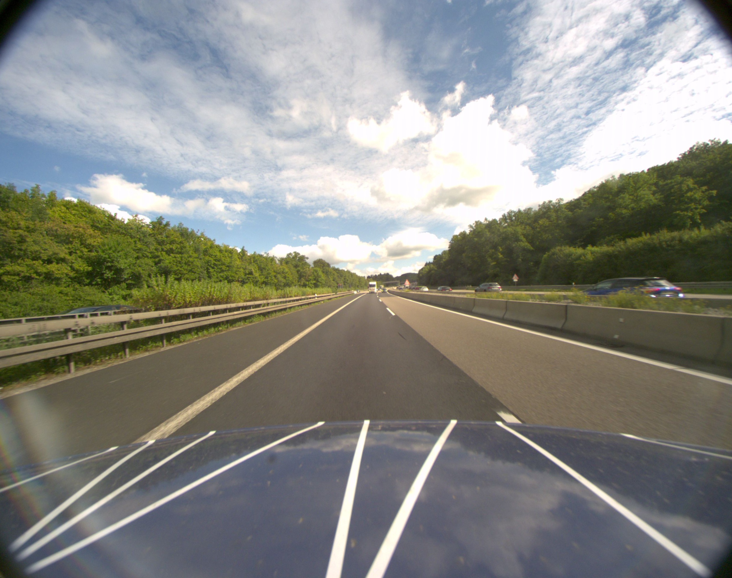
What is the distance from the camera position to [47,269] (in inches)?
806

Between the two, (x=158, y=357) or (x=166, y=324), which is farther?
(x=166, y=324)

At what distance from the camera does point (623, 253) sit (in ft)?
117

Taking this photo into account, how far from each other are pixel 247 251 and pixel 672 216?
337 feet

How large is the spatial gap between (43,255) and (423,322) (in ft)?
97.0

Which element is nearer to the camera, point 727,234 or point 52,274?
point 52,274

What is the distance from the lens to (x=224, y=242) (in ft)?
156

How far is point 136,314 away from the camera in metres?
9.21

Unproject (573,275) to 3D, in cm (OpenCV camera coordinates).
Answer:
(3664, -287, 4558)

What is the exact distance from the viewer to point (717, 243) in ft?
86.7

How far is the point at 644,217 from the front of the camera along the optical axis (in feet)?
227

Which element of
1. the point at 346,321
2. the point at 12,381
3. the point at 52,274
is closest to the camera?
the point at 12,381

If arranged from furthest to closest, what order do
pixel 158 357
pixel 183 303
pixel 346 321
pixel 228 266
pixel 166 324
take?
1. pixel 228 266
2. pixel 346 321
3. pixel 183 303
4. pixel 166 324
5. pixel 158 357

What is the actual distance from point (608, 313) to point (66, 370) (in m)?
13.4

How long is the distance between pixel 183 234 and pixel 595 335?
47.6 metres

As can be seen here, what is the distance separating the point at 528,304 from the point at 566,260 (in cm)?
4704

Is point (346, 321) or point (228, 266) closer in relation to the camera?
point (346, 321)

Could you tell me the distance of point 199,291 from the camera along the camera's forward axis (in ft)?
34.7

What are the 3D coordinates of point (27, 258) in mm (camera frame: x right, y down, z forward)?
(-26990, -2623, 20389)

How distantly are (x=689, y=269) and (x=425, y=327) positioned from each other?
3957cm

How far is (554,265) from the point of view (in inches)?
1942

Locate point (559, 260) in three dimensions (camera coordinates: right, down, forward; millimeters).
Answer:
(36518, -6084, 49005)

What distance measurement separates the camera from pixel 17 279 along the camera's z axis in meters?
18.1
